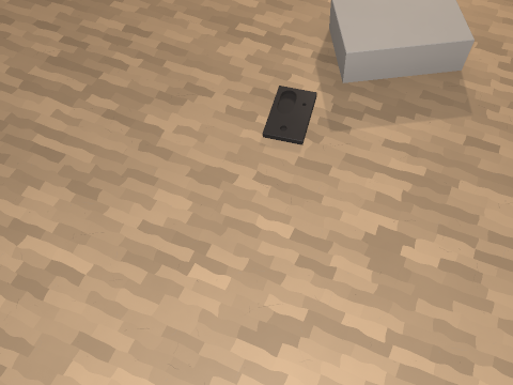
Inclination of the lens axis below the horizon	61 deg
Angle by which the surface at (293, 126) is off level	0 deg
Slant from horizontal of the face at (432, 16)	0 deg
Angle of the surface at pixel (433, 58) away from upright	0 deg
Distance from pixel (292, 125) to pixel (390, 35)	16.8 centimeters
